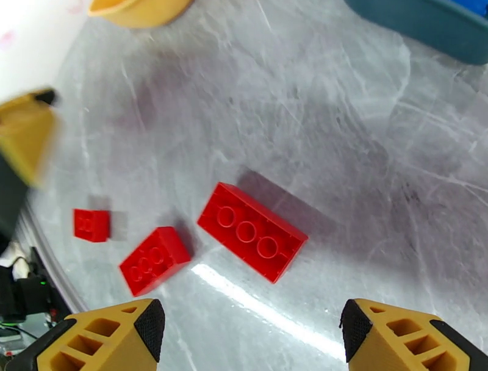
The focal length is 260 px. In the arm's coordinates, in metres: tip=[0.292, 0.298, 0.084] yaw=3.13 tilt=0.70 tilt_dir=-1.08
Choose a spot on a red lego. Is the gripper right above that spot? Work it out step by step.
Red lego: pixel (251, 230)
Spot straight below the gripper: (297, 275)
Error right in the image ≈ -0.024 m
Error up in the image ≈ 0.031 m
Image right, in the arm's axes = (cos(yaw), sin(yaw)) = (cos(3.13), sin(3.13)) = (-1.000, 0.012)
Image up, in the arm's axes = (-sin(yaw), cos(yaw)) = (-0.012, -1.000)
Move = error right × image right + error up × image up = -0.024 × (-1.000, 0.012) + 0.031 × (-0.012, -1.000) = (0.024, -0.031) m
New position = tip + move = (0.292, 0.298) + (0.024, -0.031) = (0.316, 0.267) m
Length of the move = √(0.024² + (-0.031)²) = 0.039 m
Lined up (within 0.02 m)? 0.039 ≥ 0.02, so no
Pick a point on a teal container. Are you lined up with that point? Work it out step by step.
Teal container: pixel (405, 18)
Spot straight below the gripper: (297, 275)
Error right in the image ≈ 0.091 m
Error up in the image ≈ 0.158 m
Image right, in the arm's axes = (cos(yaw), sin(yaw)) = (cos(3.13), sin(3.13)) = (-1.000, 0.012)
Image up, in the arm's axes = (-sin(yaw), cos(yaw)) = (-0.012, -1.000)
Move = error right × image right + error up × image up = 0.091 × (-1.000, 0.012) + 0.158 × (-0.012, -1.000) = (-0.093, -0.157) m
New position = tip + move = (0.292, 0.298) + (-0.093, -0.157) = (0.199, 0.141) m
Length of the move = √((-0.093)² + (-0.157)²) = 0.182 m
Lined up (within 0.02 m)? 0.182 ≥ 0.02, so no
